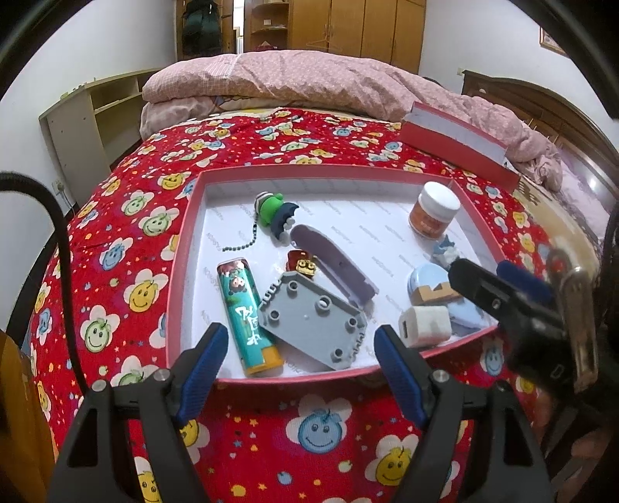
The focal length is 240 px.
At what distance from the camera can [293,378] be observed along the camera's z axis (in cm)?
10.8

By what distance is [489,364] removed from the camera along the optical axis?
14.2 centimetres

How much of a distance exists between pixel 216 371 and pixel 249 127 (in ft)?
1.401

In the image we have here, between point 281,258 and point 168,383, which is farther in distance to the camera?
point 281,258

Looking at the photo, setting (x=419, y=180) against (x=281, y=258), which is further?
(x=419, y=180)

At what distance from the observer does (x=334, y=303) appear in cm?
15.7

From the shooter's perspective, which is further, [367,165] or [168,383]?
[367,165]

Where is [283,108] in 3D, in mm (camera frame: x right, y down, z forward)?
(-38, -356, 459)

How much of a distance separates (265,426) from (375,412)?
0.069 m

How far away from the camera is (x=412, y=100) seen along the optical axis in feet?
1.881

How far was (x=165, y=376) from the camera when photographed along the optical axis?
69mm

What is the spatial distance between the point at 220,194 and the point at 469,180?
1.302 feet

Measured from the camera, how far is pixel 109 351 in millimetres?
125

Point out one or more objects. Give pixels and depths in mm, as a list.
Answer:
- gray plate (313, 321): 148 mm
- red box (186, 248): 155 mm

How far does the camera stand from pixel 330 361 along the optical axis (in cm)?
13.5

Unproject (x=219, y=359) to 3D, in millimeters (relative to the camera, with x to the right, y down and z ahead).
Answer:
(-38, 45, 101)

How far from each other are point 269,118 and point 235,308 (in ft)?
1.434

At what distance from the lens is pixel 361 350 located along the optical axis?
14.7 centimetres
